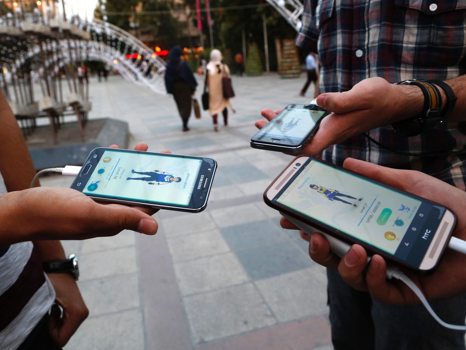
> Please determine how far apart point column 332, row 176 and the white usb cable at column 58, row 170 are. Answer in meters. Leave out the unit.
0.241
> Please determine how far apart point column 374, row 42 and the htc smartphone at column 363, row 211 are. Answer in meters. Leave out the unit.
0.202
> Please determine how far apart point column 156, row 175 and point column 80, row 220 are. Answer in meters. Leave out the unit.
0.102
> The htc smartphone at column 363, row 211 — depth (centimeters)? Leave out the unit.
39.4
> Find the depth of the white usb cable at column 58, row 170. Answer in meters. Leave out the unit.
0.426
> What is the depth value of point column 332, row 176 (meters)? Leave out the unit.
0.422
